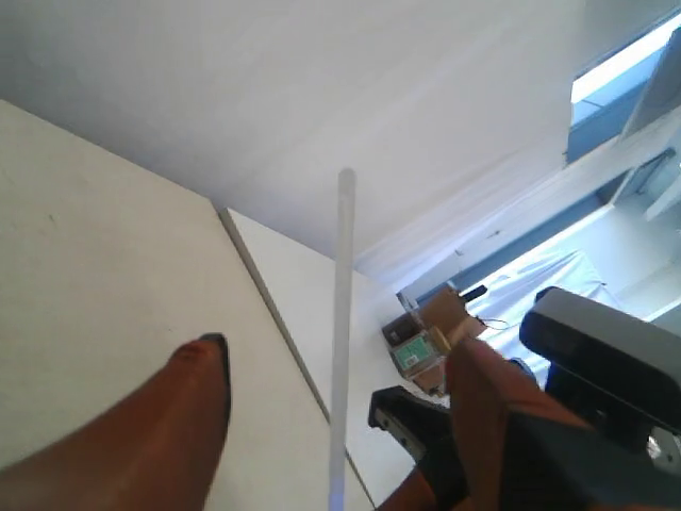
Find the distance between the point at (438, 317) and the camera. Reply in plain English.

Somewhere near 1.56 m.

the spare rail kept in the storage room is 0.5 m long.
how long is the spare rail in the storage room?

the spare rail is 0.5 m long.

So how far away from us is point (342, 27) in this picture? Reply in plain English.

Close to 0.99 m.

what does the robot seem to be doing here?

it looks like it's lining up its gripper with a thin rod, maybe to grab it or while already holding it.

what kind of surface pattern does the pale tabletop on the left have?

mostly plain and smooth, with a few faint specks

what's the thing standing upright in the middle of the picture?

it's a thin, whitish translucent rod with a rounded tip.

